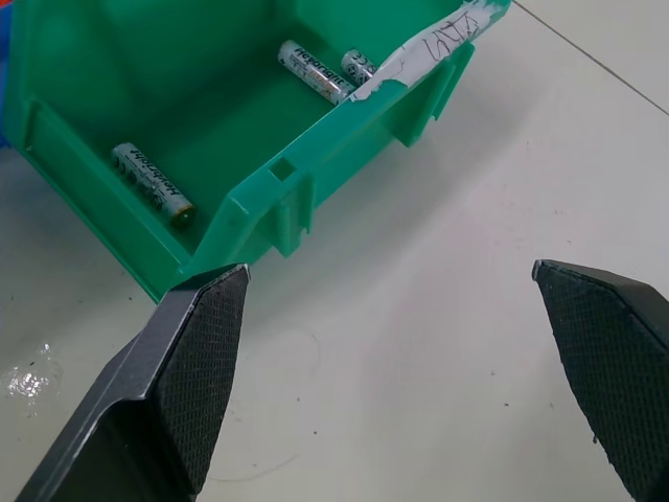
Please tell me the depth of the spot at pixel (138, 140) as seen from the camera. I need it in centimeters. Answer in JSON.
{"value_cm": 21.5}

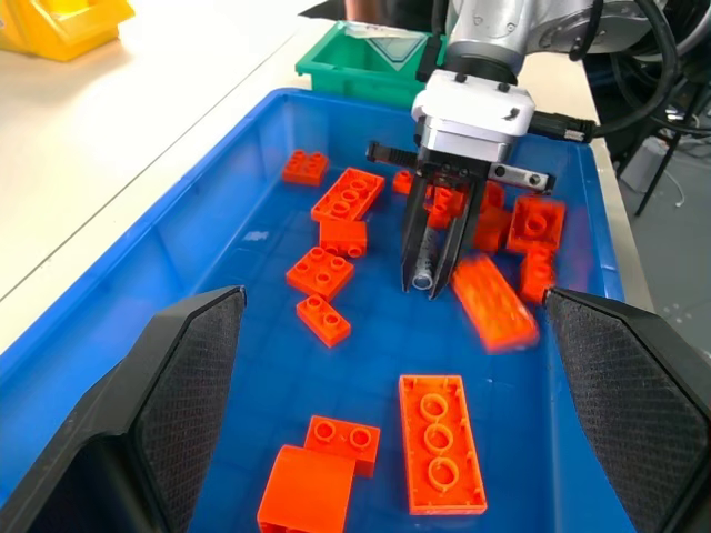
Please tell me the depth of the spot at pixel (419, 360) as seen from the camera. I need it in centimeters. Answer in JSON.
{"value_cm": 22.9}

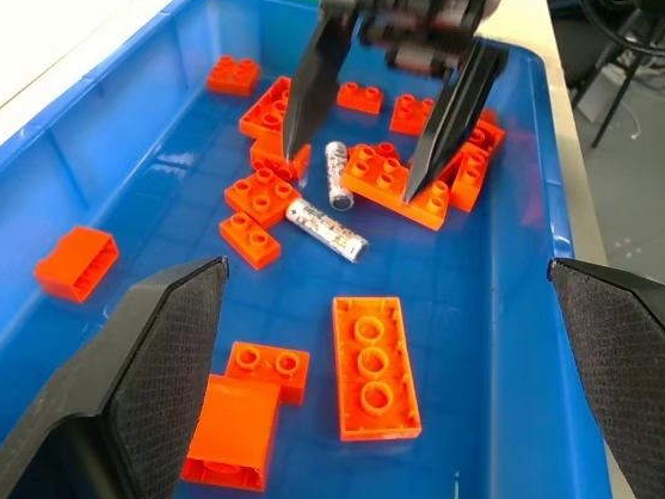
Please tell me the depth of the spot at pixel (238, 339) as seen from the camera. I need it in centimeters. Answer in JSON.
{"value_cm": 20.5}

